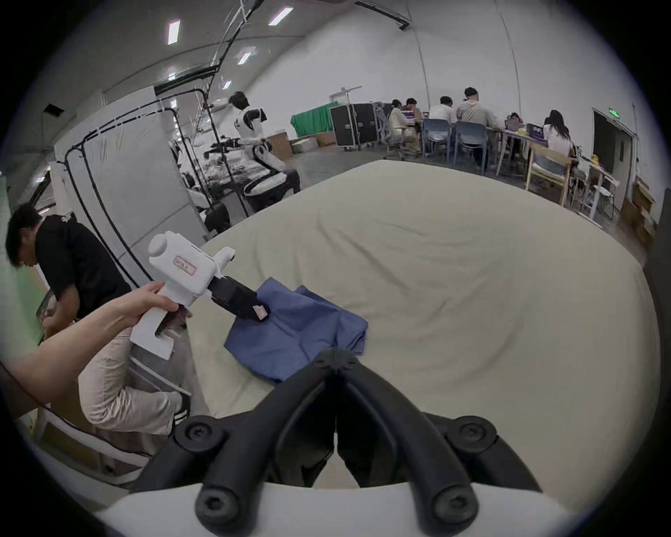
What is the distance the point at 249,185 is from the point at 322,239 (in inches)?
89.72

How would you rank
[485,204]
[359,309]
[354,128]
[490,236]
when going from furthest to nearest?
1. [354,128]
2. [485,204]
3. [490,236]
4. [359,309]

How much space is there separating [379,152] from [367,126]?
1114 mm

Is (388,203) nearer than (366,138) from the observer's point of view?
Yes

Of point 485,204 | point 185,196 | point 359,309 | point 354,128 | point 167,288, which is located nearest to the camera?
point 167,288

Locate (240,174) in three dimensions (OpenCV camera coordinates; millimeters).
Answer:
(-1556, -1563, 2822)

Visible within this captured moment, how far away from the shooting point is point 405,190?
32.23 inches

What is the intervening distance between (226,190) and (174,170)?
297.6cm

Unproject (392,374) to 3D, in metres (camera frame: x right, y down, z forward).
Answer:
(0.091, 0.167, 0.280)

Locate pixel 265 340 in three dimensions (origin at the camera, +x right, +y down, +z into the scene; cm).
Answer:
(-13.0, 13.3, 34.1)

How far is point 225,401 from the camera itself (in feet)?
0.932

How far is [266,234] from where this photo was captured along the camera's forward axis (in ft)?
2.406

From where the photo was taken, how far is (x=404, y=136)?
294.5cm

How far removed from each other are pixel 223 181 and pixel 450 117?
442.6 cm

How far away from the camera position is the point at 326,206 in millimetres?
816

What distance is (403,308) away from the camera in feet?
1.216

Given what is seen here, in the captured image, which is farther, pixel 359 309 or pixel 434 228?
pixel 434 228

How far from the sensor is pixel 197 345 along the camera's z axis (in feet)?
1.298

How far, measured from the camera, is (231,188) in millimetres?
3820

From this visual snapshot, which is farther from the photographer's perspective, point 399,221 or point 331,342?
point 399,221

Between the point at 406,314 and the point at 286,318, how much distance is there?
22.6cm

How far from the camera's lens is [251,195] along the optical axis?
7.166ft

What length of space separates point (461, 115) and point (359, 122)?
3.193m
